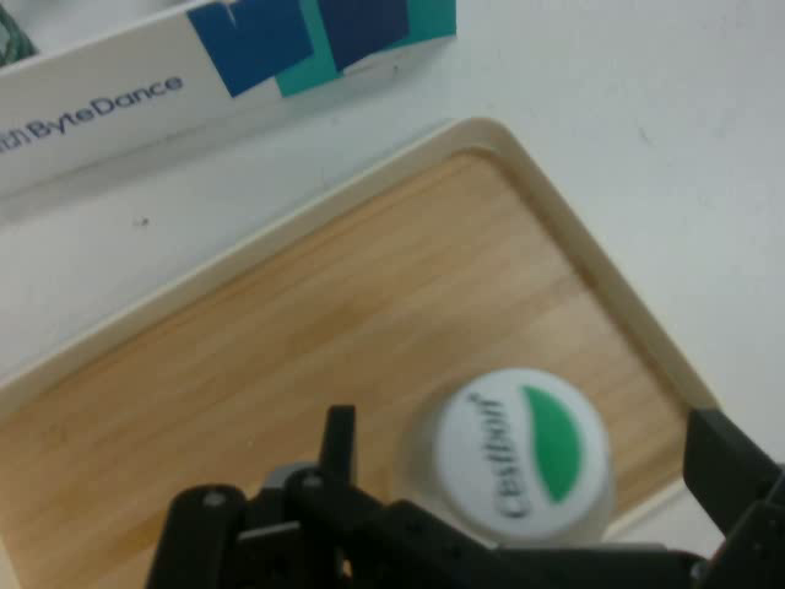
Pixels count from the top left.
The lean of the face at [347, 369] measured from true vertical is 90°.
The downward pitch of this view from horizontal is 72°.
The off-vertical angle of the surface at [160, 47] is 2°.
